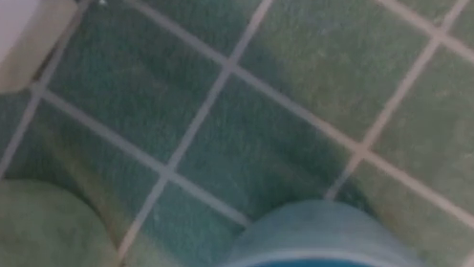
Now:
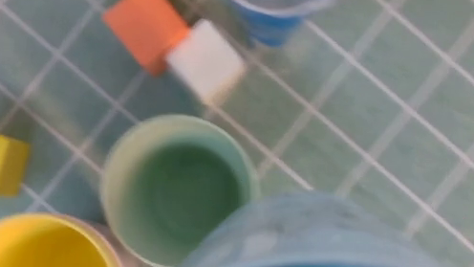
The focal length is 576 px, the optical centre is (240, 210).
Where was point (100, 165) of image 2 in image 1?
out of view
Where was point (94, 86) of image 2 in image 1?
out of view
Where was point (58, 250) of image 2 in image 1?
out of view
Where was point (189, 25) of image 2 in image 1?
out of view
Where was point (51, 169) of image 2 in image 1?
out of view
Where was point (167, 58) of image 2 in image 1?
out of view
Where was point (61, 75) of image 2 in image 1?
out of view
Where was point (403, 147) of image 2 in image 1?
[436, 106]
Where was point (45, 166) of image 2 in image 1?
out of view
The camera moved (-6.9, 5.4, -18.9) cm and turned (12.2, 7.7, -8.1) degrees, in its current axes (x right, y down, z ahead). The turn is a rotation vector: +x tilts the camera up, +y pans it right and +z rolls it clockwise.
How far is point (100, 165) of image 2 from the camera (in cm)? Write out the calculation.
Same point in image 1: out of view, so can't triangulate
Estimated depth ≈ 37.5 cm
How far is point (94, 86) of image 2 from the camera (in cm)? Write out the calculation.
Same point in image 1: out of view, so can't triangulate
Estimated depth ≈ 37.4 cm
